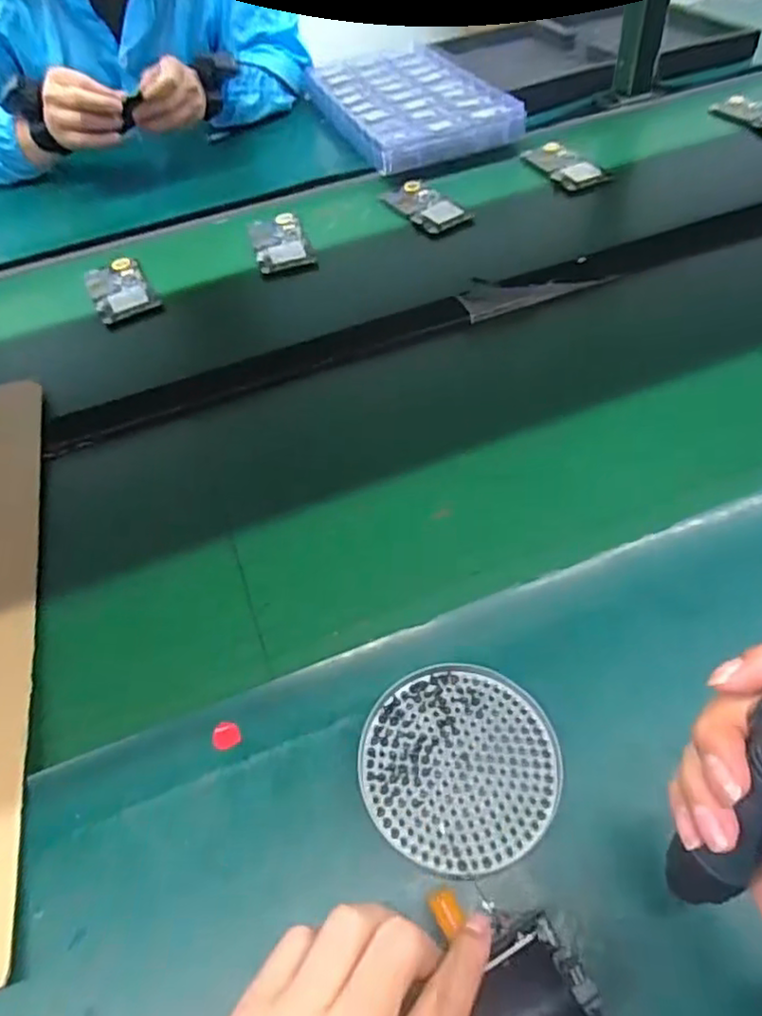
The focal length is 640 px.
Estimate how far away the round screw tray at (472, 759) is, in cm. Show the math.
Endpoints: (460, 664), (460, 880)
Physical span ≈ 12.9 cm
Apparent span = 880 − 664 = 216 px
Depth = focal length × physical span ÷ apparent span = 640 × 12.9 ÷ 216 = 38.2 cm
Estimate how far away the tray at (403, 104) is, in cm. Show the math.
Endpoints: (337, 133), (513, 96)
Physical span ≈ 26.1 cm
Apparent span = √((513 − 337)² + (133 − 96)²) = 180 px
Depth = focal length × physical span ÷ apparent span = 640 × 26.1 ÷ 180 = 92.8 cm
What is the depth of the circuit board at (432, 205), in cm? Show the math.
Endpoints: (381, 196), (472, 221)
Physical span ≈ 11.5 cm
Apparent span = √((472 − 381)² + (221 − 196)²) = 94 px
Depth = focal length × physical span ÷ apparent span = 640 × 11.5 ÷ 94 = 78.3 cm
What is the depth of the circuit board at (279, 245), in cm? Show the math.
Endpoints: (277, 215), (292, 272)
Physical span ≈ 7.0 cm
Apparent span = √((292 − 277)² + (272 − 215)²) = 59 px
Depth = focal length × physical span ÷ apparent span = 640 × 7.0 ÷ 59 = 75.9 cm
